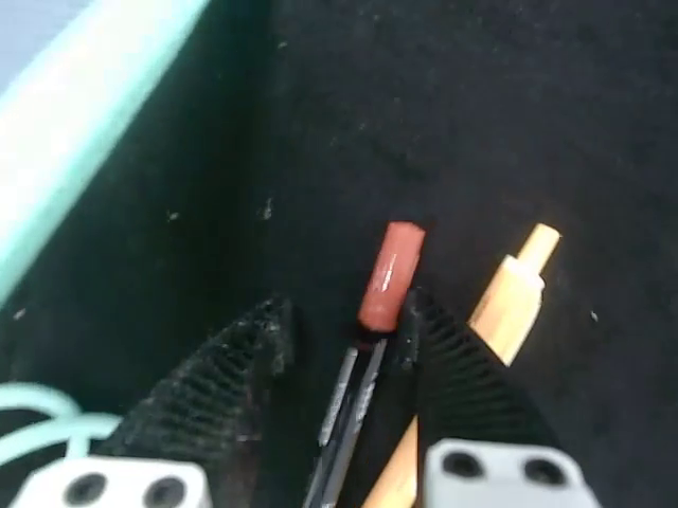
Looking at this photo, what's the depth of point <350, 245>?
Options: 12.4 cm | 6.8 cm
12.4 cm
What's the depth of the red-capped pen at <391, 273> in this frame?
Options: 4.4 cm | 12.3 cm | 7.4 cm | 2.7 cm
12.3 cm
The cloth at <477, 126> is how far from the camera?
Options: 19.0 cm | 11.7 cm
11.7 cm
